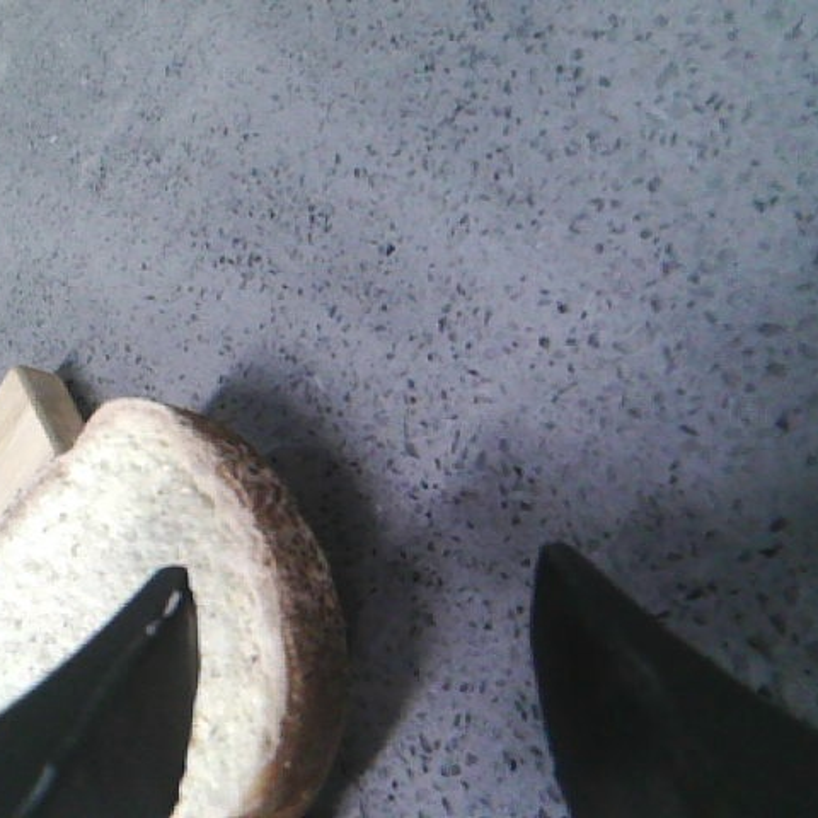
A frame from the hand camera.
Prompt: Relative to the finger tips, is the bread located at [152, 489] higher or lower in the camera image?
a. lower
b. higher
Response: b.

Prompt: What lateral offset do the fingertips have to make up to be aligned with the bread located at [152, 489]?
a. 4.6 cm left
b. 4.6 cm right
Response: a.

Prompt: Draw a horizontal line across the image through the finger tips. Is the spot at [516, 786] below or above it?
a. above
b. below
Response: b.

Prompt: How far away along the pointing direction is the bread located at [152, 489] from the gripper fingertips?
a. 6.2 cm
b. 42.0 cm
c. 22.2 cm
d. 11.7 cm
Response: a.

